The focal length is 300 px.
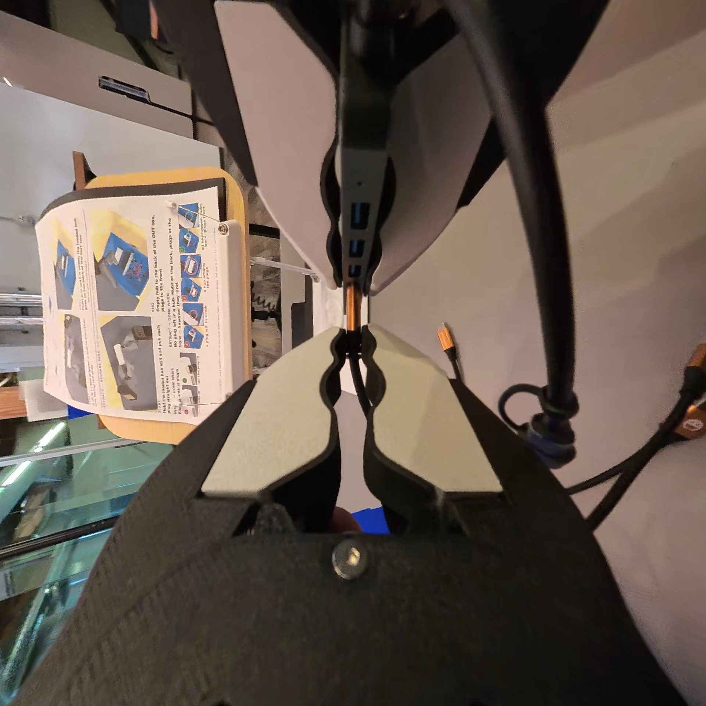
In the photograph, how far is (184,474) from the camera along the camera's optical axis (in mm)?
66

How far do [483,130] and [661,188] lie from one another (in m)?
0.171

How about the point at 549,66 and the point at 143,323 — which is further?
the point at 143,323

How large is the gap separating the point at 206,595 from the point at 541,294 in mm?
69

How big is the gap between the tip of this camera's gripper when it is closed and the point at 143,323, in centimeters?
35.7

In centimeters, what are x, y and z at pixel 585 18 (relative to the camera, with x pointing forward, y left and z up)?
(6.0, -4.7, 6.7)

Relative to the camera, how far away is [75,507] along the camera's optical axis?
405.2 centimetres

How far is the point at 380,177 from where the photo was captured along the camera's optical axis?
67 millimetres

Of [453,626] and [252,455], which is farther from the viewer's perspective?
[252,455]

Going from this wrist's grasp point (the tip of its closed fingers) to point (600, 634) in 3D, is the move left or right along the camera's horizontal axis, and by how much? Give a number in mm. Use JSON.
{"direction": "right", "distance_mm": 37}

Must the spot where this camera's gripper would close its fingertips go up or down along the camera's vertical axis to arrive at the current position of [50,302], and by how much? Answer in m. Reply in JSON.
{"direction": "up", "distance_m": 0.069}

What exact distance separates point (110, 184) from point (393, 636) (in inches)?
20.09

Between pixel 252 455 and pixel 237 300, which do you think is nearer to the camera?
pixel 252 455

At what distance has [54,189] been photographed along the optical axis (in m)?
3.345

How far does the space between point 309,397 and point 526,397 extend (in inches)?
8.40

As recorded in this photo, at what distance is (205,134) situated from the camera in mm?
4240

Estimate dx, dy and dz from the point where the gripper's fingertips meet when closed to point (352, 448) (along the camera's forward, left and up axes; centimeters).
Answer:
(32.1, 0.1, -16.0)

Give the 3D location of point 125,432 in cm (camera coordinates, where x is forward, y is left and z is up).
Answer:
(41.0, 31.4, -11.0)

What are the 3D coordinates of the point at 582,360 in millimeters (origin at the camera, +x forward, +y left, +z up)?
(203, -157, -5)

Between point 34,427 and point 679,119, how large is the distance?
607.4 centimetres

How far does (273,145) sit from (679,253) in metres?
0.217

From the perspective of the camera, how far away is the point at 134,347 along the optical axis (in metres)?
0.386

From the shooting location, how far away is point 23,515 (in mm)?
3660

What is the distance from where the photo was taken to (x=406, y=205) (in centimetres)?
9.4

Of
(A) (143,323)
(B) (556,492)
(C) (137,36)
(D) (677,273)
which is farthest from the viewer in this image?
(C) (137,36)

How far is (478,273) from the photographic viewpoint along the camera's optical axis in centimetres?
26.5

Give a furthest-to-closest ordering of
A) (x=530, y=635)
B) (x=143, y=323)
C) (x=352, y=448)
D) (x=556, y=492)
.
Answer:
(x=352, y=448) > (x=143, y=323) > (x=556, y=492) > (x=530, y=635)
